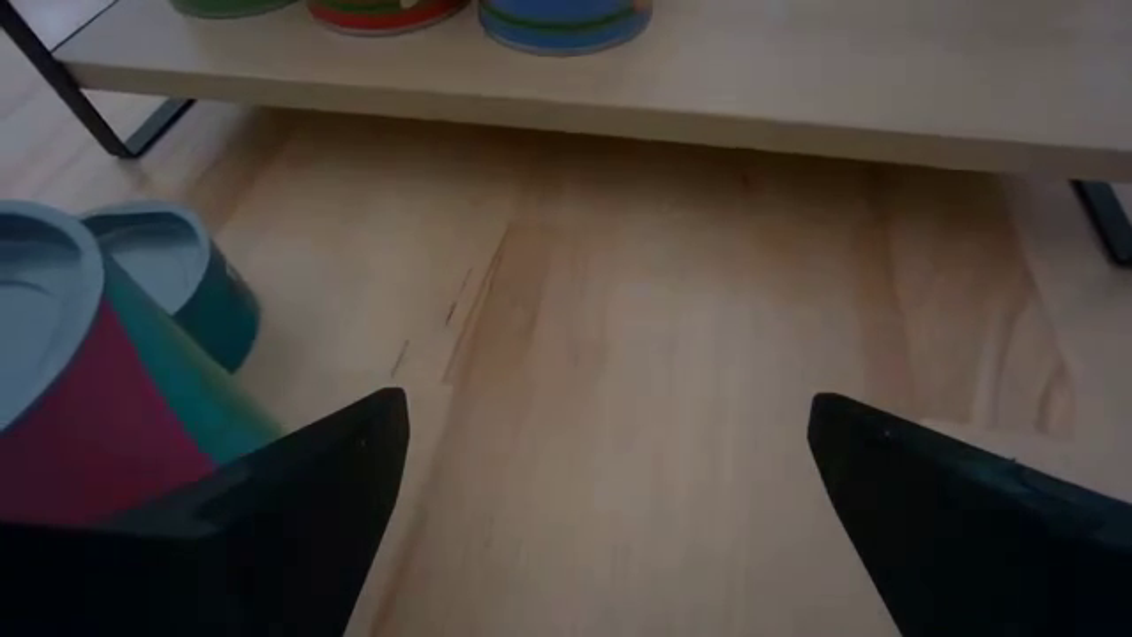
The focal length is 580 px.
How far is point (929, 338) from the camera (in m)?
0.18
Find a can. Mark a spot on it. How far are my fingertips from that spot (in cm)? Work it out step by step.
Where the fingertips would meet: at (622, 424), depth: about 11.0 cm
Can: at (151, 232), depth: about 17.9 cm
Forward = object depth - fingertip depth = 17.9 - 11.0 = 6.9 cm
Right of the fingertips: about -14.2 cm
Down from the fingertips: about -4.8 cm
Distance = sqrt(forward^2 + right^2 + down^2) = sqrt(6.9^2 + (-14.2)^2 + (-4.8)^2) = 16.5 cm
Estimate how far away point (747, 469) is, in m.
0.16
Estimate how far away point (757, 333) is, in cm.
18.5
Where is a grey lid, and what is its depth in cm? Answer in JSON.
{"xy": [48, 248], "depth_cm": 10.7}
